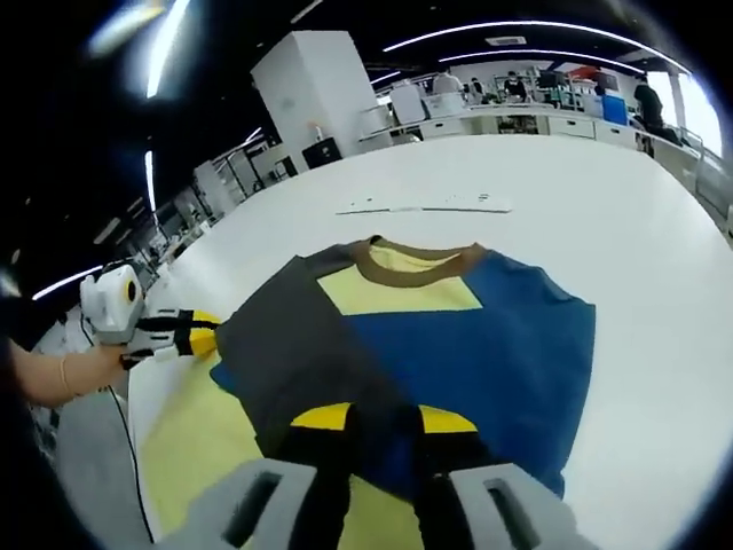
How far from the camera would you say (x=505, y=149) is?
1.477ft

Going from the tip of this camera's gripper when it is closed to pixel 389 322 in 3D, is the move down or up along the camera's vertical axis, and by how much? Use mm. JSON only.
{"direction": "up", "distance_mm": 34}

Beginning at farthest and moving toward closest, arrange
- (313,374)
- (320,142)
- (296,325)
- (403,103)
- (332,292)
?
1. (320,142)
2. (403,103)
3. (332,292)
4. (296,325)
5. (313,374)

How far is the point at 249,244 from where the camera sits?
1.667 feet

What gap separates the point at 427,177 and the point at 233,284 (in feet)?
1.34

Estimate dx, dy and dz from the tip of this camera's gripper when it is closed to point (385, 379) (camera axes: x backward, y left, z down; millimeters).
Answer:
(-16, 7, -2)

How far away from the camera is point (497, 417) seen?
0.10 meters

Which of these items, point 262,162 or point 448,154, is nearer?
point 448,154

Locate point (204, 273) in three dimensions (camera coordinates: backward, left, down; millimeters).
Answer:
(-517, 459, -54)

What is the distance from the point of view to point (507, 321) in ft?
0.47

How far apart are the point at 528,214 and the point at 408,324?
19.6 cm

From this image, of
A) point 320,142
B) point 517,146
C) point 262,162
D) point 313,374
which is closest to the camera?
point 313,374

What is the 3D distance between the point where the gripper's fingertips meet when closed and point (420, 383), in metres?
0.01

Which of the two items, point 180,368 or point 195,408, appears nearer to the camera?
point 195,408

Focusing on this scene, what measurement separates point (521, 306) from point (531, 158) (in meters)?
0.42

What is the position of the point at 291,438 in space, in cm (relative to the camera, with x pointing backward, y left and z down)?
(-7.6, 3.3, 5.5)

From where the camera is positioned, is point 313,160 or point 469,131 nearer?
point 469,131

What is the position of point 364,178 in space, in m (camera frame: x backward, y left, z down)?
(-0.564, 0.036, -0.293)

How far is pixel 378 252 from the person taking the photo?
0.26 m

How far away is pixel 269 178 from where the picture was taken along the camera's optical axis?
17.331ft

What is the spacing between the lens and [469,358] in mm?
135

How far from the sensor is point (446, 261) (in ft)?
0.68

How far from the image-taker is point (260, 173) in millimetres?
5293

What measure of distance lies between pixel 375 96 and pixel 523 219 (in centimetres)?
338.0

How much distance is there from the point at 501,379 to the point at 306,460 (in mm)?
106

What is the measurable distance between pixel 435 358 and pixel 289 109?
325.9 centimetres

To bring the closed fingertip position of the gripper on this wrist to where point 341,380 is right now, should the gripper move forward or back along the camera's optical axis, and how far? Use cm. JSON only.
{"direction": "forward", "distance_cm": 2.5}
